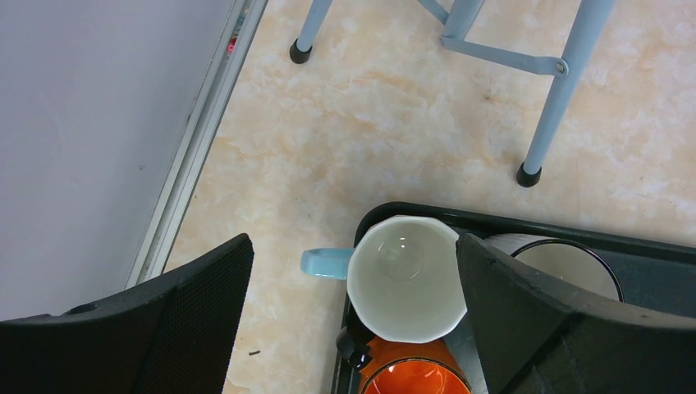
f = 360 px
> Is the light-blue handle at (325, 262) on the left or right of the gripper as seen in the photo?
Left
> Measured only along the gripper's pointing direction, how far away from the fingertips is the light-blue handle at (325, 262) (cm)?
4.2 cm
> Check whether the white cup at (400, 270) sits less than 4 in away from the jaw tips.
No
